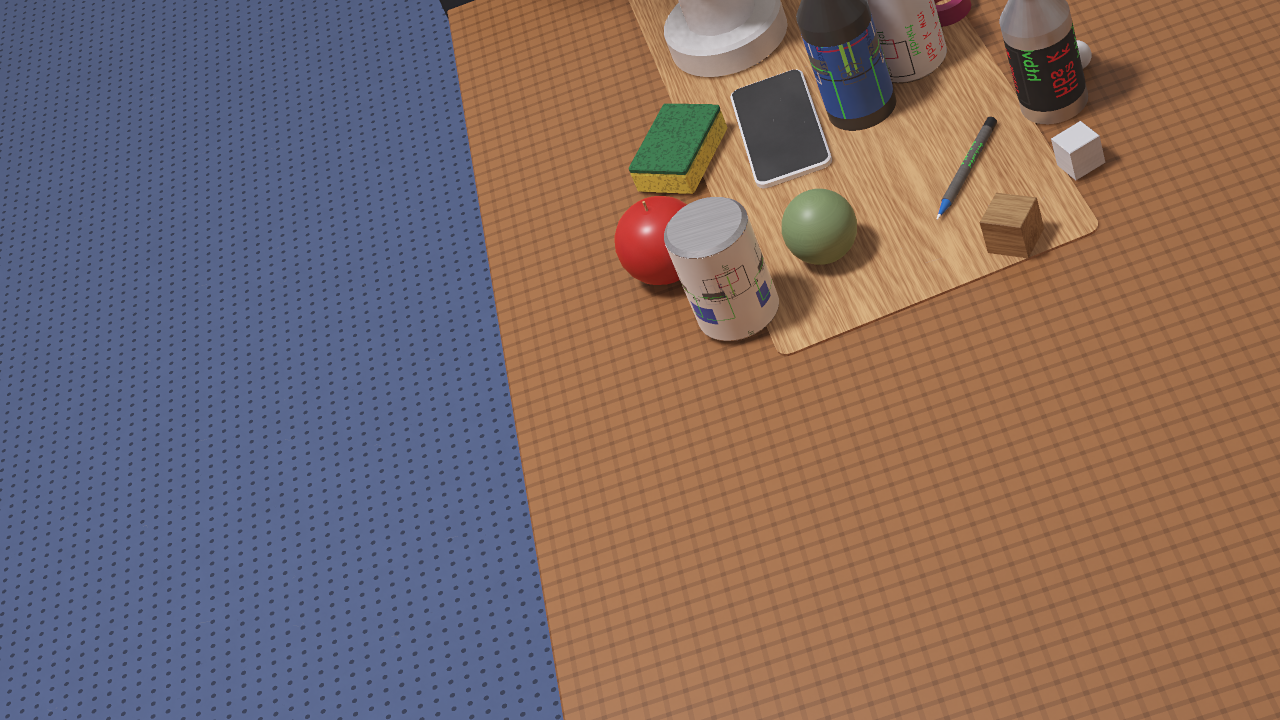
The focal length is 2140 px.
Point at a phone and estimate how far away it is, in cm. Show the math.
Location: (780, 129)
Opposite edges: (743, 141), (817, 116)
Size in pixels = √((817 − 743)² + (141 − 116)²) = 78 px
Real size ≈ 7.4 cm
Distance = focal length × real size ÷ size in pixels = 2140 × 7.4 ÷ 78 = 203.0 cm
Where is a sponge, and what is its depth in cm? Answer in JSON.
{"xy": [678, 148], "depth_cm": 202.0}
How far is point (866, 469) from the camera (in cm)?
171.6
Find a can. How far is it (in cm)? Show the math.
Location: (721, 268)
Opposite edges: (695, 201), (747, 337)
Size in pixels = √((747 − 695)² + (337 − 201)²) = 146 px
Real size ≈ 12.6 cm
Distance = focal length × real size ÷ size in pixels = 2140 × 12.6 ÷ 146 = 184.7 cm
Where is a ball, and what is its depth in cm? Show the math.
Location: (819, 226)
Opposite edges: (792, 200), (845, 253)
Size in pixels = √((845 − 792)² + (253 − 200)²) = 75 px
Real size ≈ 6.5 cm
Distance = focal length × real size ÷ size in pixels = 2140 × 6.5 ÷ 75 = 185.5 cm
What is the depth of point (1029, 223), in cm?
180.9
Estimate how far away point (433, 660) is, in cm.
289.2
